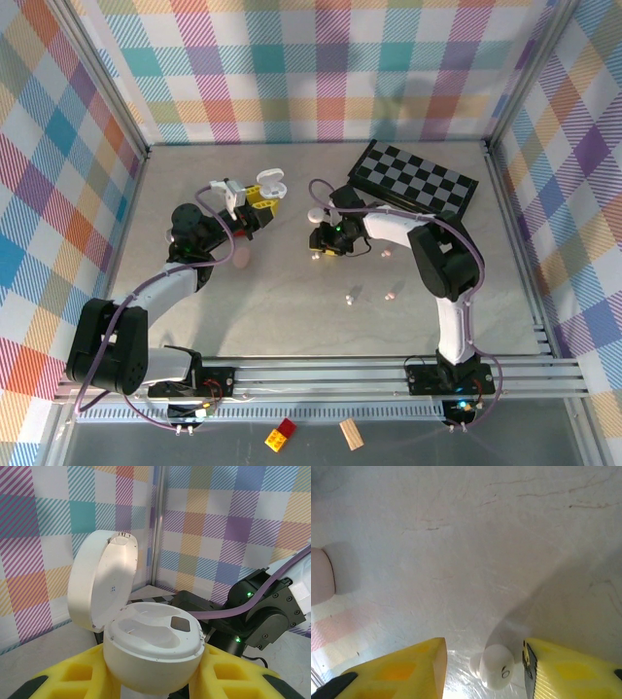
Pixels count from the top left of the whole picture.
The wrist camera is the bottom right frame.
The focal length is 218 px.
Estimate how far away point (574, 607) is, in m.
0.078
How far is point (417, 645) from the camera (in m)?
0.082
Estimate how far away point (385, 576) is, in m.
0.153
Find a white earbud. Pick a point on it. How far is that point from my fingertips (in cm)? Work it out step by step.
Where the fingertips would meet: pixel (484, 648), depth ≈ 9.3 cm
White earbud: pixel (497, 668), depth ≈ 9.5 cm
Forward = object depth - fingertip depth = 9.5 - 9.3 = 0.2 cm
Right of the fingertips ≈ 0.6 cm
Down from the fingertips ≈ 1.0 cm
Straight-line distance = sqrt(forward^2 + right^2 + down^2) = sqrt(0.2^2 + 0.6^2 + 1.0^2) = 1.2 cm
